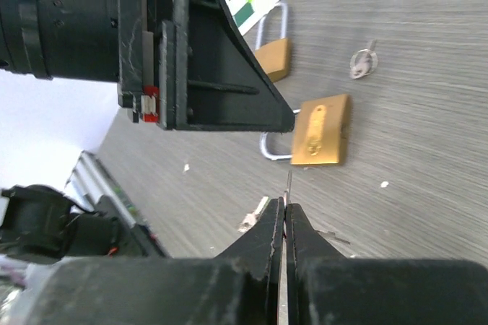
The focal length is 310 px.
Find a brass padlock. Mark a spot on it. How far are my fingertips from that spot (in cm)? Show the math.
Where the fingertips would meet: pixel (284, 209), depth ≈ 14.9 cm
Brass padlock: pixel (324, 115), depth ≈ 28.4 cm
Ahead = object depth - fingertip depth = 28.4 - 14.9 = 13.5 cm
Right of the fingertips ≈ 3.3 cm
Down from the fingertips ≈ -7.0 cm
Straight-line distance = √(ahead² + right² + down²) = √(13.5² + 3.3² + (-7.0)²) = 15.6 cm
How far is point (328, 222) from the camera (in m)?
0.27
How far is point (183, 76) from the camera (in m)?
0.15
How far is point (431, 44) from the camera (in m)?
0.26
